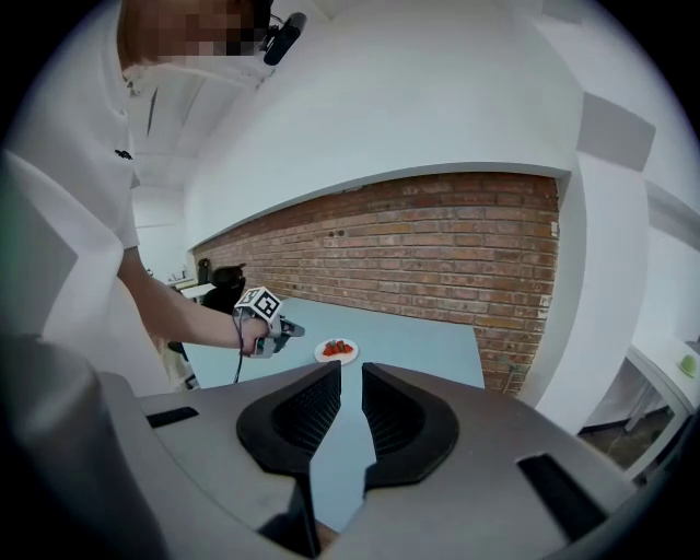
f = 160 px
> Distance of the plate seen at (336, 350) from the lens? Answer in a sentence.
It's 551 millimetres away.
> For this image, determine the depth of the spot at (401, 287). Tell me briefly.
Roughly 798 millimetres from the viewpoint.
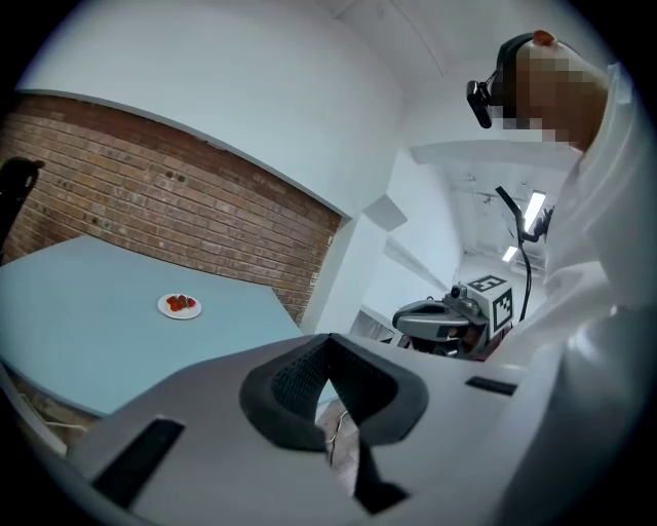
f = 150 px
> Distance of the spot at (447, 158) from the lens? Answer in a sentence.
It's 892 millimetres away.
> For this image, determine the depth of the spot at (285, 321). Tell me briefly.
Roughly 674 millimetres from the viewpoint.
